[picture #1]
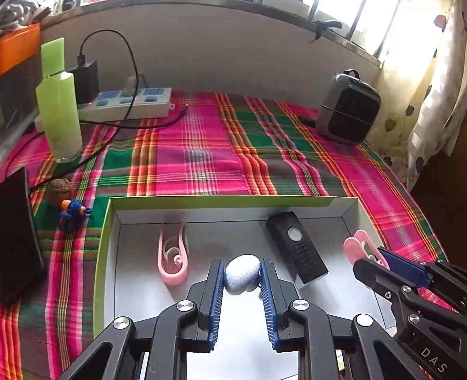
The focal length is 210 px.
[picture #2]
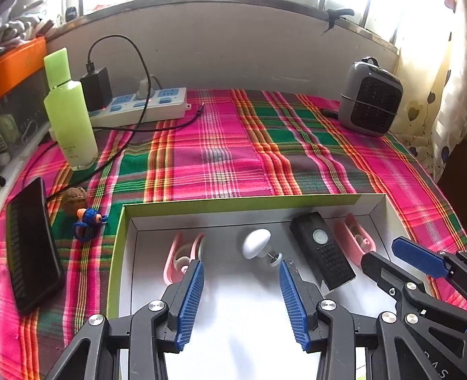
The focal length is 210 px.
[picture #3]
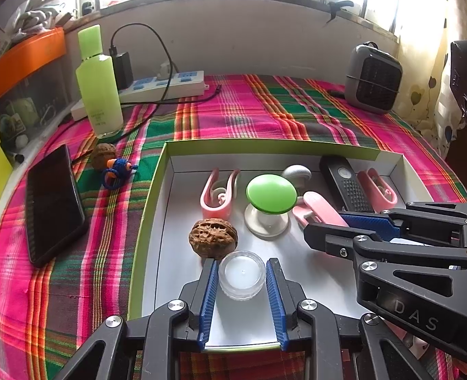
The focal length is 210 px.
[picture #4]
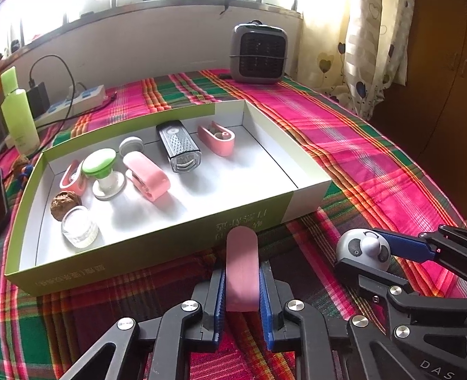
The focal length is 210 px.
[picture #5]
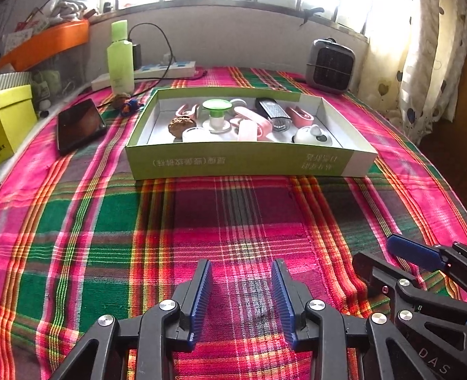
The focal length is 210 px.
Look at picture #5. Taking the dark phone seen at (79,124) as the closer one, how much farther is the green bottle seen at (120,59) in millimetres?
49

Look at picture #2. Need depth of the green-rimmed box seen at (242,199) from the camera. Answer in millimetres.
155

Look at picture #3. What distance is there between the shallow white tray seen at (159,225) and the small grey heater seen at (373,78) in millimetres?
412

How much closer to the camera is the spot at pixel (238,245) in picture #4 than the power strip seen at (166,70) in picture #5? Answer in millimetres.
269

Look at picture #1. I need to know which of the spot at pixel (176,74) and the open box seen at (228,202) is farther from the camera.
spot at pixel (176,74)

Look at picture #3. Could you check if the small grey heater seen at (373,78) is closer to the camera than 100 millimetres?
No

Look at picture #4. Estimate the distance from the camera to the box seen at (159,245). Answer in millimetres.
109

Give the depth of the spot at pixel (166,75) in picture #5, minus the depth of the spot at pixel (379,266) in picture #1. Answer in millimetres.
291

